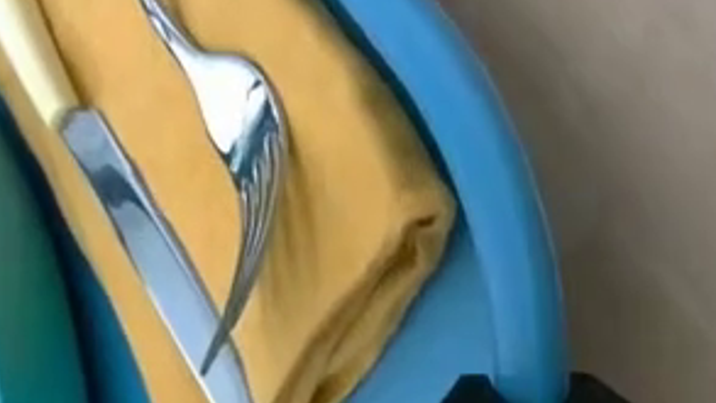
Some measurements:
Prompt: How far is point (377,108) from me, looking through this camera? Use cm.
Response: around 13.4cm

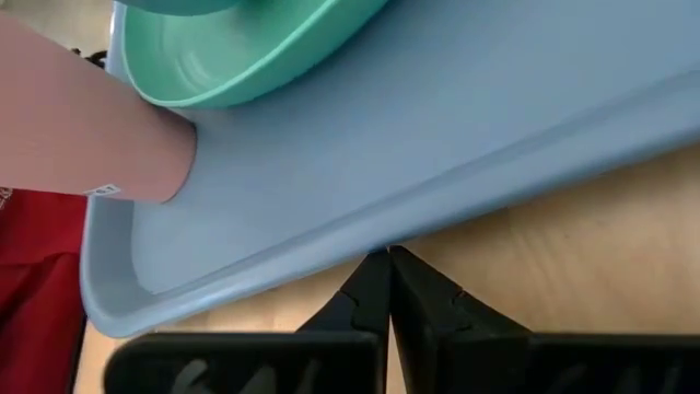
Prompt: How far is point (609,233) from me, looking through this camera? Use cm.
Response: around 8.6cm

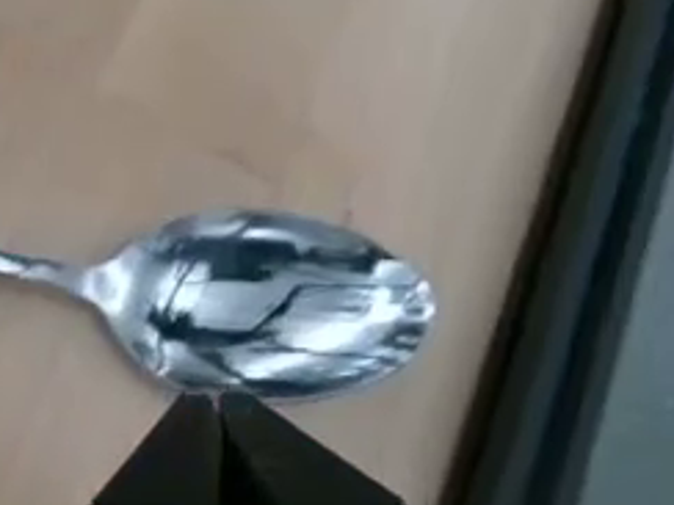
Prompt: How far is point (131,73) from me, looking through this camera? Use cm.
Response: around 19.7cm

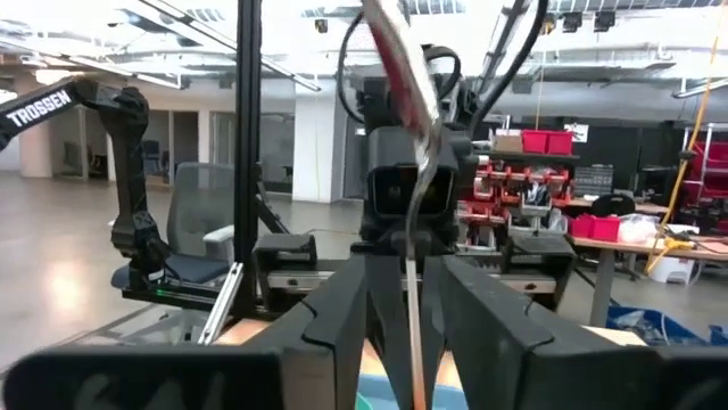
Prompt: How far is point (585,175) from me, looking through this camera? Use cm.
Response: around 417.7cm

